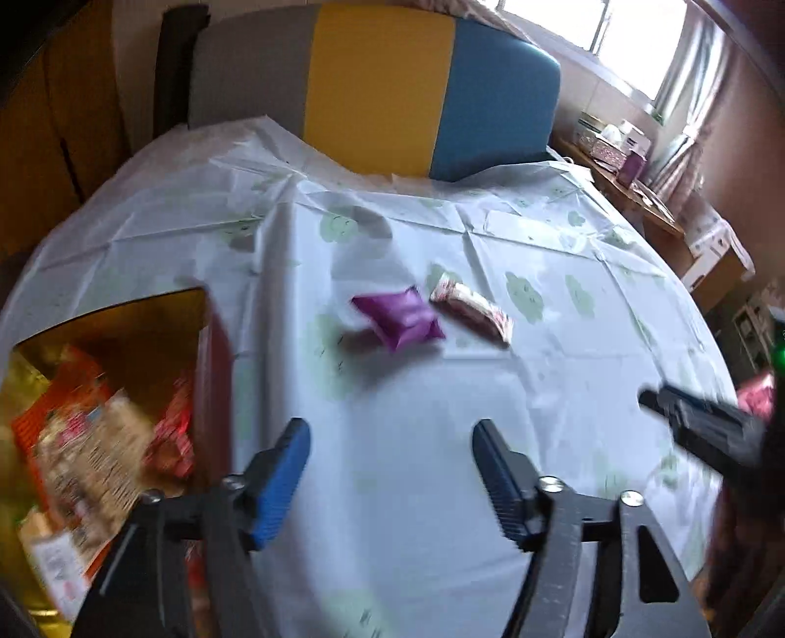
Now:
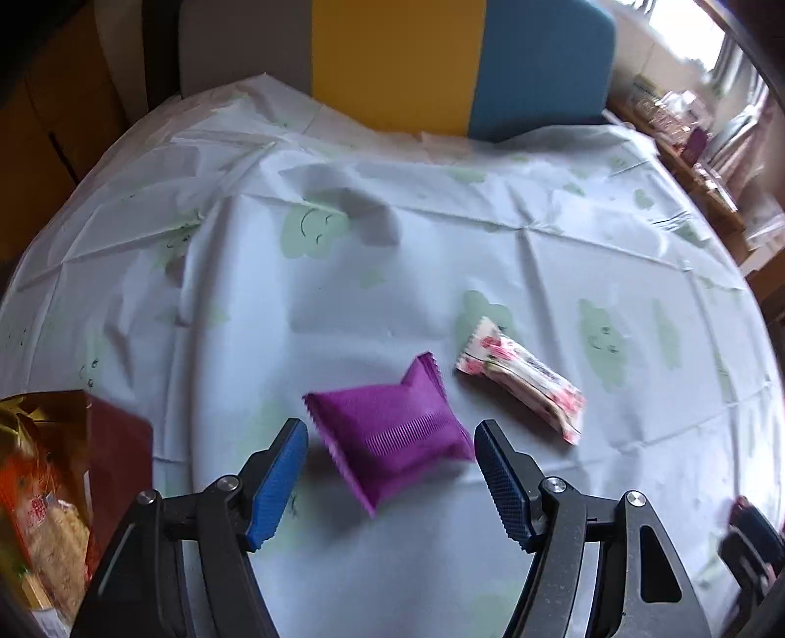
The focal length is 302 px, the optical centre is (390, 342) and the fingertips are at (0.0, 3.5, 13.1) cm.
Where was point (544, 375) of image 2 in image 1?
[483, 301]
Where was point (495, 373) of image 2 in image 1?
[453, 300]
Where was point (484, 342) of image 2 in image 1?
[445, 286]
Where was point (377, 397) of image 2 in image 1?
[393, 296]
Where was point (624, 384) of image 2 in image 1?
[542, 319]
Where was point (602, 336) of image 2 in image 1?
[523, 292]
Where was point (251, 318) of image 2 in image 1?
[310, 268]
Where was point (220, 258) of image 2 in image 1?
[286, 235]
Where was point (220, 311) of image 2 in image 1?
[293, 260]
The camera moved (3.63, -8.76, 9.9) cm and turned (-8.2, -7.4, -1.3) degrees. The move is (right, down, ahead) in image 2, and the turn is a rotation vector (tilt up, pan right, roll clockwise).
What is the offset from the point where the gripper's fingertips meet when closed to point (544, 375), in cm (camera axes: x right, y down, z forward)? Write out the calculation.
Match in image 1: (483, 301)
Lens distortion: noticeable, but triangulation still works here
Without the rotation = (483, 301) rotated by (8.2, 7.4, 1.3) degrees = (533, 255)
Disparity in y = 255 - 375 = -120 px
Pixels from centre = 255 - 342 = -87 px
Depth = (focal length × move down - pixels from centre × move ahead) / disparity = (302 × (-8.76) - (-87) × 9.9) / (-120) = (-2645.52 - (-861.3)) / (-120) = -1784.22 / (-120) = 14.9 cm
Right of the camera ≈ 8.5 cm
Down from the camera ≈ 1.8 cm
From the fingertips = (right, down, depth) - fingertips = (8.5, 1.8, 14.9) - (0.0, 3.5, 13.1) = (8.5, -1.7, 1.8) cm
Between the fingers? no
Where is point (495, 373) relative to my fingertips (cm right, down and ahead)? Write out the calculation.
Match in image 1: (453, 300)
Lens distortion: small
Without the rotation = (453, 300) rotated by (8.2, 7.4, 1.3) degrees = (499, 254)
Disparity in y = 254 - 373 = -119 px
Pixels from centre = 254 - 342 = -88 px
Depth = (focal length × move down - pixels from centre × move ahead) / disparity = (302 × (-8.76) - (-88) × 9.9) / (-119) = (-2645.52 - (-871.2)) / (-119) = -1774.32 / (-119) = 14.9 cm
Right of the camera ≈ 5.5 cm
Down from the camera ≈ 1.6 cm
From the fingertips = (right, down, depth) - fingertips = (5.5, 1.6, 14.9) - (0.0, 3.5, 13.1) = (5.5, -1.9, 1.8) cm
Between the fingers? no
